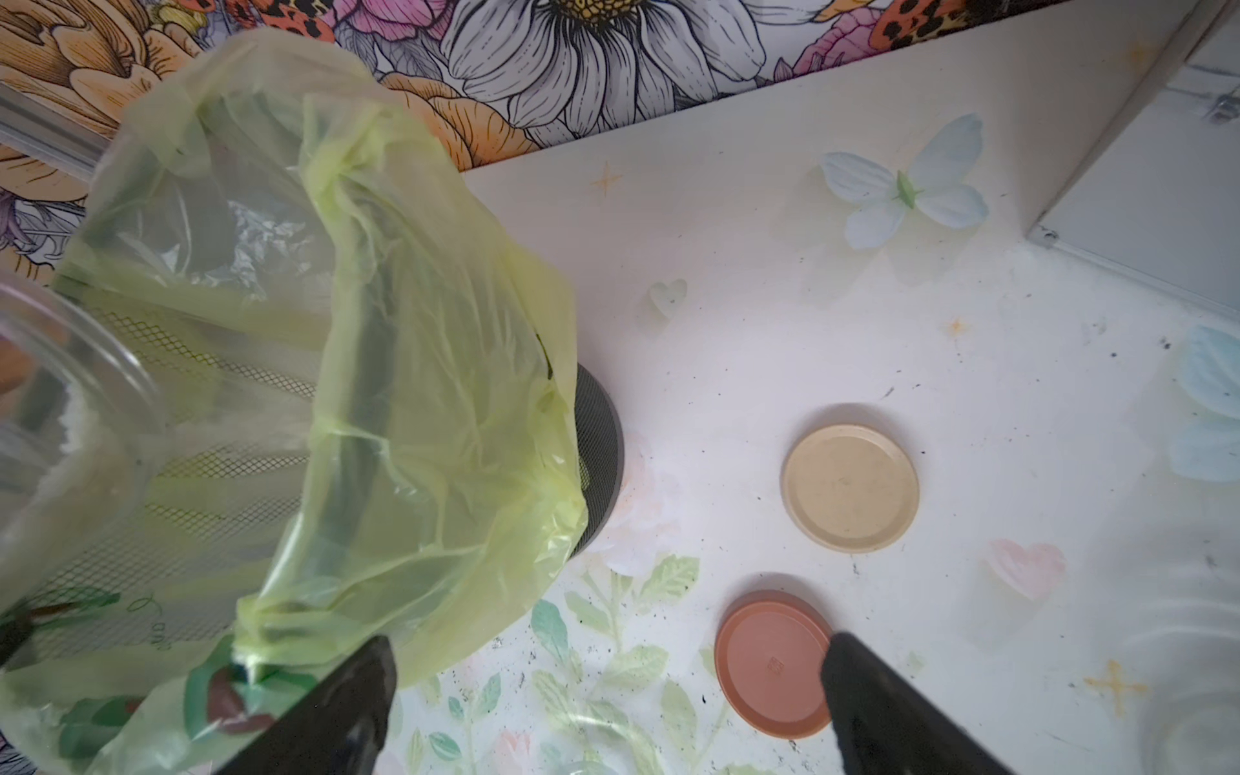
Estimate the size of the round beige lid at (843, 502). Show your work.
Real size ≈ 7.8 cm
Edge pixels: (823, 543), (878, 433)
Size in pixels = sqrt((878 - 823)^2 + (543 - 433)^2) = 123 px
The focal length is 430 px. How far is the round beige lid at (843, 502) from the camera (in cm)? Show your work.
Depth = focal length * real size / size in pixels = 430 * 7.8 / 123 = 27.3 cm
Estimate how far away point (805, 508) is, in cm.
30.0
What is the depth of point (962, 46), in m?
0.326
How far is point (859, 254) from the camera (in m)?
0.329
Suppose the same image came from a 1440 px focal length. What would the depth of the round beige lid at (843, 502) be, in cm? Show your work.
Depth = focal length * real size / size in pixels = 1440 * 7.8 / 123 = 91.3 cm
